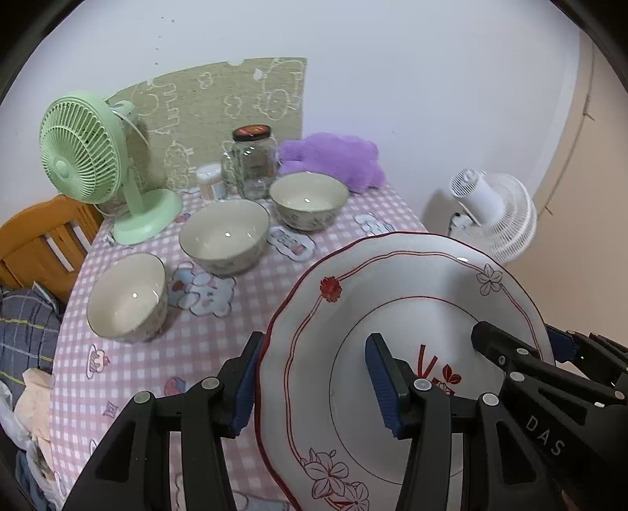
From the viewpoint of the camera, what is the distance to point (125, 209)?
0.40 m

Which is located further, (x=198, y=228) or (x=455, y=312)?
(x=198, y=228)

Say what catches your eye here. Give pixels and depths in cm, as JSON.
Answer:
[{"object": "desk", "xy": [204, 334], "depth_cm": 27.2}]

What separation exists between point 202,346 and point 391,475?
9.80 inches

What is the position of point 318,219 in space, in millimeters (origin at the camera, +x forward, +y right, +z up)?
(343, 3, 80)

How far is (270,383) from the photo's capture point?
3.64 inches

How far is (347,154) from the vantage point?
0.44 meters

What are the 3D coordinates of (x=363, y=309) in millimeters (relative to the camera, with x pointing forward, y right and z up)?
(131, 26, -19)

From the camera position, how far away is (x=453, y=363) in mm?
120

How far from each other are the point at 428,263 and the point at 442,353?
0.06m

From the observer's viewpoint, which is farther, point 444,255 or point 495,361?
point 444,255

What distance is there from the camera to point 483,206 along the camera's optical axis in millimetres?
492

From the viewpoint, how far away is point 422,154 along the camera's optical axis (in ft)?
1.85

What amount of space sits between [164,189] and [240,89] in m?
0.28

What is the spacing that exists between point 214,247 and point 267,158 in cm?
19.6

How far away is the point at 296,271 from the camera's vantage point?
0.35 meters

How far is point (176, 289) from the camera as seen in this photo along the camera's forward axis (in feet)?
1.02
